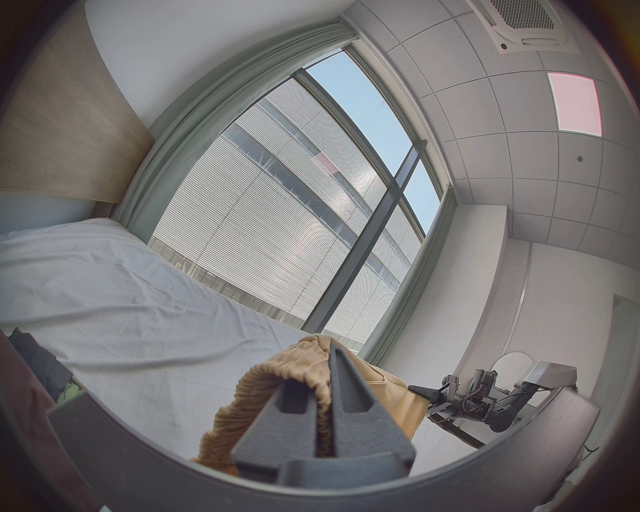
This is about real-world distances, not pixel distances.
Query: Now find how far the spot at pixel (321, 214) is from the spot at pixel (366, 213).
Result: 1.7 ft
Query: Which of the spot at pixel (321, 214) or the spot at pixel (366, 213) is the shorter distance from the camera?
Result: the spot at pixel (321, 214)
Query: If I drew a straight line from the spot at pixel (254, 118) to the spot at pixel (206, 379), how long would it be?
Result: 4.7 ft
Query: Which of the spot at pixel (206, 379) and the spot at pixel (421, 348) is at the front, depth-wise?
Result: the spot at pixel (206, 379)
Query: Which is further into the scene, the spot at pixel (188, 184) or the spot at pixel (292, 212)?
Result: the spot at pixel (292, 212)
Query: what depth is the spot at pixel (254, 118) at
Result: 3.2 ft
